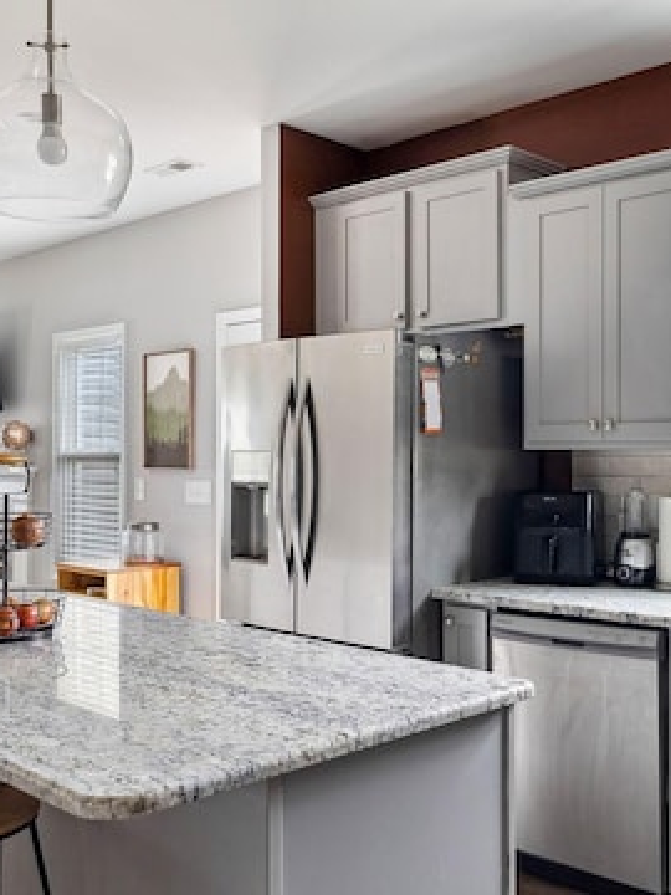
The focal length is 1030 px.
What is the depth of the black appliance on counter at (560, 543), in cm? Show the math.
Edges: (555, 491), (555, 584)
Physical size ≈ 31.8 cm
Apparent size = 584 − 491 = 93 px
Depth = focal length × physical size ÷ apparent size = 1030 × 31.8 ÷ 93 = 352.2 cm
